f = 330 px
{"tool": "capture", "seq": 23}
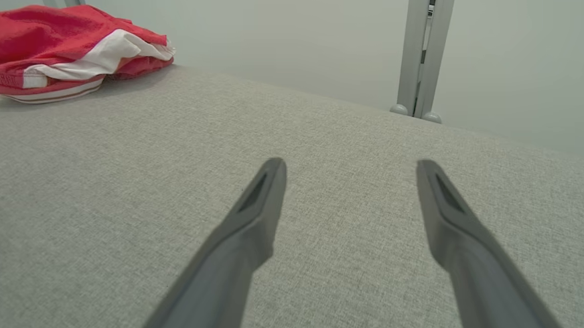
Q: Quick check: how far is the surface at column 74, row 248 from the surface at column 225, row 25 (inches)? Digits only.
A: 26.5
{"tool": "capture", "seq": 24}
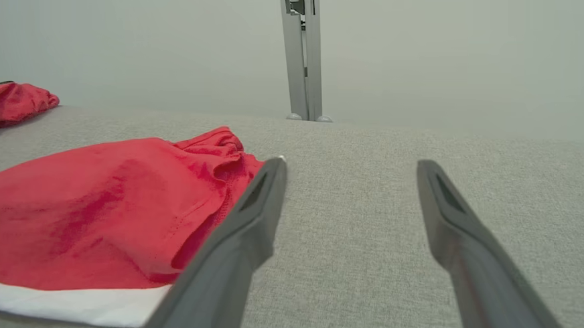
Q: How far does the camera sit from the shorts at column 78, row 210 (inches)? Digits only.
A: 10.2
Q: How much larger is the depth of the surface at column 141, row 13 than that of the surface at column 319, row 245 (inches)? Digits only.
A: 19.2
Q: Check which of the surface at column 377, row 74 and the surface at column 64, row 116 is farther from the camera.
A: surface at column 377, row 74
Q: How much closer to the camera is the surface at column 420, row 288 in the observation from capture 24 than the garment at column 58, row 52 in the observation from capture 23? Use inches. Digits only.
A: 7.2
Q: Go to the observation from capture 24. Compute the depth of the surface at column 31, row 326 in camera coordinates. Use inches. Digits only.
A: 9.3
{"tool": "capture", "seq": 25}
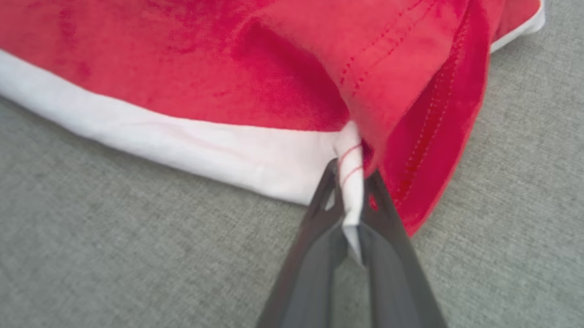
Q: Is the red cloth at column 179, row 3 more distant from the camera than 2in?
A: Yes.
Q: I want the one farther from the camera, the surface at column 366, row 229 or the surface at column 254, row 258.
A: surface at column 254, row 258
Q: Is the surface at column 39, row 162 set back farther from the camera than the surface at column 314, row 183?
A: Yes.
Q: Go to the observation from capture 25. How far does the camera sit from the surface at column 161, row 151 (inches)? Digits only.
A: 4.7
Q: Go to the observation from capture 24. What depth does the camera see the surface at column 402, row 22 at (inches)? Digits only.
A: 24.0
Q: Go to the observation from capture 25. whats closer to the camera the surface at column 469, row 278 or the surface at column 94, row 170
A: surface at column 469, row 278
